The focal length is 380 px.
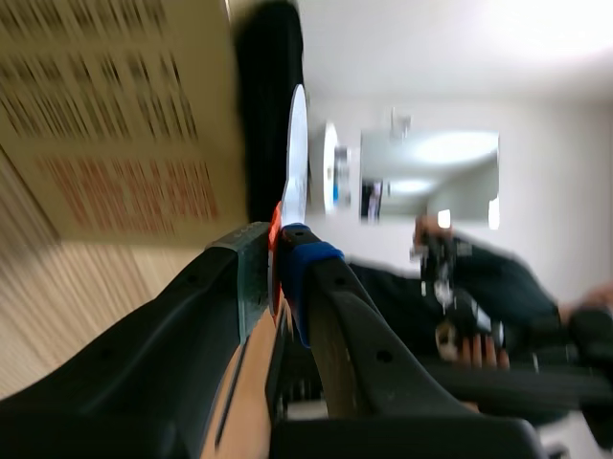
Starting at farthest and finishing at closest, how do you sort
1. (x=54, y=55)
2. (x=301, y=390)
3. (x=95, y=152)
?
(x=301, y=390)
(x=95, y=152)
(x=54, y=55)

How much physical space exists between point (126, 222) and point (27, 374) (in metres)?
0.081

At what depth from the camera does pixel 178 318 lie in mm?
74

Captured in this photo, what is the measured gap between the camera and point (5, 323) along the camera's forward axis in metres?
0.151

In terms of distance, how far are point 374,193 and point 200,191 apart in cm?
253.4

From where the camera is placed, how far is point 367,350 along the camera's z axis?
0.220 ft

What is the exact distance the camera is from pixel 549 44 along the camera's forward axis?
167.3cm

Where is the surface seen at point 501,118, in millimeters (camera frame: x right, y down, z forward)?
(1167, -676, 2291)

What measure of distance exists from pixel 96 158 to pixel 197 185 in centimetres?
4.1

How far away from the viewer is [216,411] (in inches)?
15.28

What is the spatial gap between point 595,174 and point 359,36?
65.18 inches

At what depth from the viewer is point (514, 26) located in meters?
1.569

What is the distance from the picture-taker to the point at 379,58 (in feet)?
6.225

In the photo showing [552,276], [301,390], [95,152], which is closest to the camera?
[95,152]

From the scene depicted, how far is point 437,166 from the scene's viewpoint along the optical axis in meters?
2.518

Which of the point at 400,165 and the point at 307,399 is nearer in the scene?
the point at 307,399

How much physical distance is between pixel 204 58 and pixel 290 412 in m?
0.733

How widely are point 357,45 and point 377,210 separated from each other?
1149 millimetres

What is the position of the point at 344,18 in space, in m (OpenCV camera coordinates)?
(0.138, -0.900, 1.598)

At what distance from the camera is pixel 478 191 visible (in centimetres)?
246.9

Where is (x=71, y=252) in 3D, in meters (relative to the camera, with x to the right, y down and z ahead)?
(-0.120, 0.013, 0.185)

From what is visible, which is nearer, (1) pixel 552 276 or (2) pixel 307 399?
(2) pixel 307 399

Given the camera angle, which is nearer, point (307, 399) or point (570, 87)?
point (307, 399)
